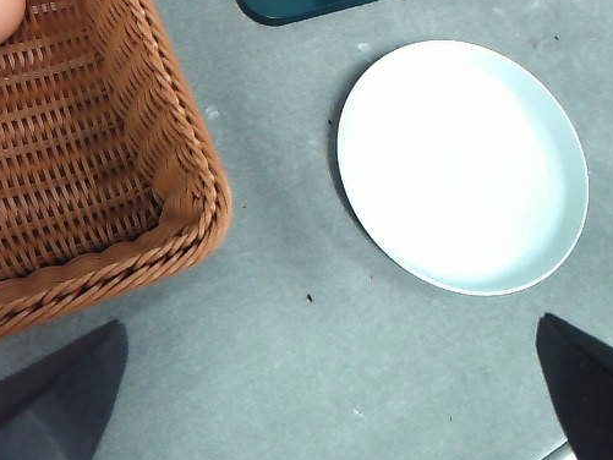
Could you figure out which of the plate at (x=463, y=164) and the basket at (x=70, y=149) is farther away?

The plate

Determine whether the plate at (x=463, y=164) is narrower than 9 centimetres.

No

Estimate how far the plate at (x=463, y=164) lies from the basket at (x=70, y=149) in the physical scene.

~0.257 metres

